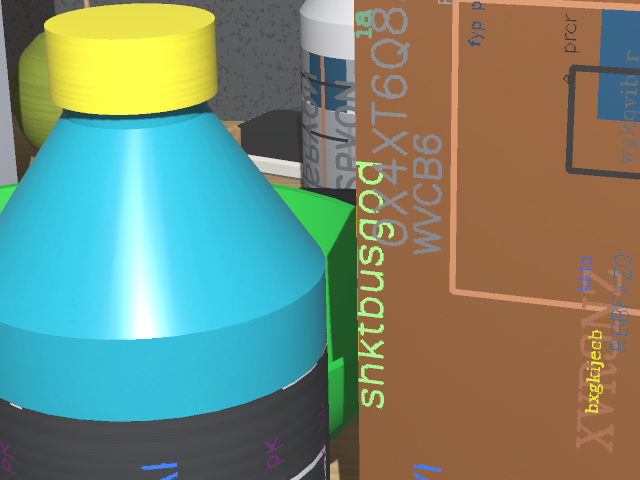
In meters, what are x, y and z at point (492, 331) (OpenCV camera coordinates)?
(0.031, 0.017, 0.277)

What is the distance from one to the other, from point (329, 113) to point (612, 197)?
31.5cm

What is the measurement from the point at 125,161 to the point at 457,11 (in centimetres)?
6.2

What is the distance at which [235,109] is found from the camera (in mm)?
1056

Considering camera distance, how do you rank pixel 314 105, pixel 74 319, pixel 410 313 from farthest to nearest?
pixel 314 105 → pixel 410 313 → pixel 74 319

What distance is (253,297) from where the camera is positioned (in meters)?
0.262

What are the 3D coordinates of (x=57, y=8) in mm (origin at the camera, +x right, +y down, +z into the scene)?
(-181, -160, 1050)

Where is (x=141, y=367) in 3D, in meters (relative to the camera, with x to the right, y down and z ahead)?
(-0.030, 0.021, 0.255)

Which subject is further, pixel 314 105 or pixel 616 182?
pixel 314 105

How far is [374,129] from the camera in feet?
0.892

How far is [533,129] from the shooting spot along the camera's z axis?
262mm

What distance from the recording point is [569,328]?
27.2 cm

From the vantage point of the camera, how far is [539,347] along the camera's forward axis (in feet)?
0.903

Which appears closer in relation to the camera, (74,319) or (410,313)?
(74,319)

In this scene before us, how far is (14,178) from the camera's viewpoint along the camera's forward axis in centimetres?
62.2

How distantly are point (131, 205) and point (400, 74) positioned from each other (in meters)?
0.052

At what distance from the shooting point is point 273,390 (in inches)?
10.54

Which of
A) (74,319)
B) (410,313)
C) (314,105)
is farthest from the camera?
(314,105)

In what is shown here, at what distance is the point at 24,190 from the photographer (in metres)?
0.271

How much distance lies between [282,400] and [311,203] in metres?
0.217

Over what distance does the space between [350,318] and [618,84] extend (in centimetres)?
21.4

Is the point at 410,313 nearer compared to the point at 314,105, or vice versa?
the point at 410,313

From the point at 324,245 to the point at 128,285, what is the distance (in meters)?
0.226
